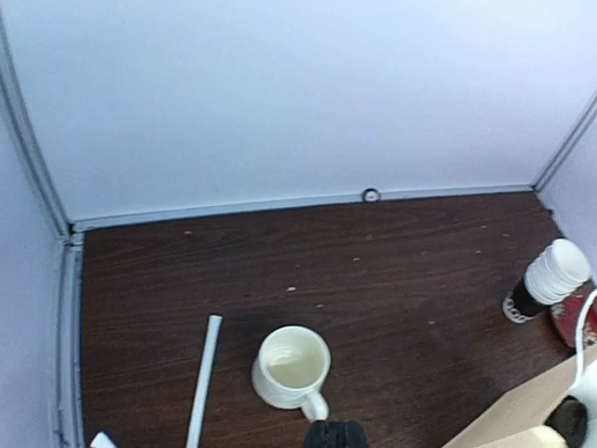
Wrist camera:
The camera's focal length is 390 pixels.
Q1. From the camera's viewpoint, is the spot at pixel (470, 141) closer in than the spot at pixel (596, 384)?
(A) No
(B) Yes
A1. A

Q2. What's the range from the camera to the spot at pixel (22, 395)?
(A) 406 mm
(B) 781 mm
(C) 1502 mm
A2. A

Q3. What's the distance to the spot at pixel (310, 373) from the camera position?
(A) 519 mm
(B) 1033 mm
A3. A

